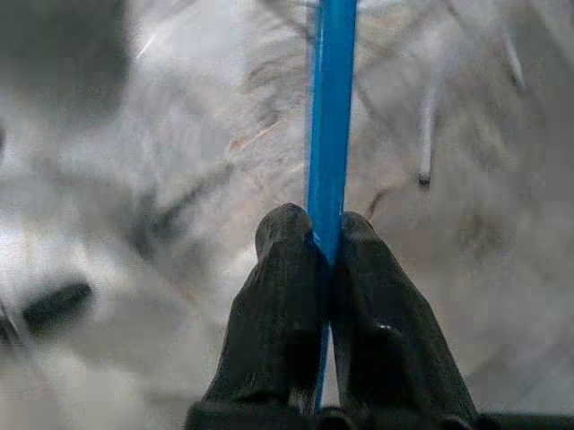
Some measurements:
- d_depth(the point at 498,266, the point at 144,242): 25.6 cm
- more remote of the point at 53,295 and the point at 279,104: the point at 279,104
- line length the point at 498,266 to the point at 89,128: 97.6 cm
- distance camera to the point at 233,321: 6.4 cm
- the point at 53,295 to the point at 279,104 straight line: 55.3 cm
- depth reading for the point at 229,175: 73.0 cm
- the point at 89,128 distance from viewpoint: 65.8 cm
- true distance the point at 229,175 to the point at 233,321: 68.1 cm
